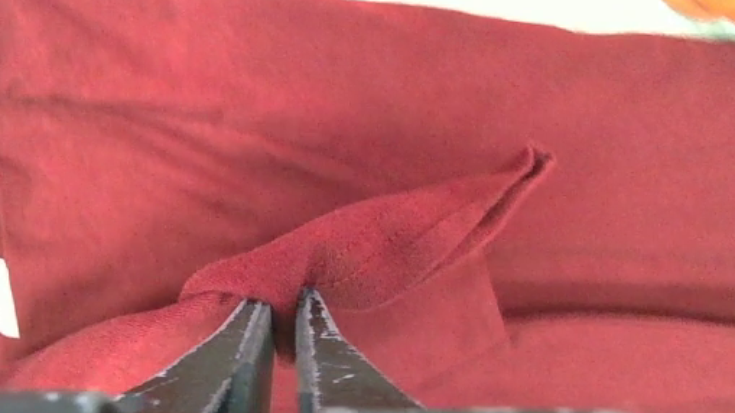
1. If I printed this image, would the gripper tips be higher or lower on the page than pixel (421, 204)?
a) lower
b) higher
a
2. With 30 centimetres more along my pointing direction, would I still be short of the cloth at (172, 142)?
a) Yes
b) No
b
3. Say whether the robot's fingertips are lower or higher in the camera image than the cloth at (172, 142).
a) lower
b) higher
a
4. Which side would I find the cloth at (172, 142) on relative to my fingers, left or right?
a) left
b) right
a
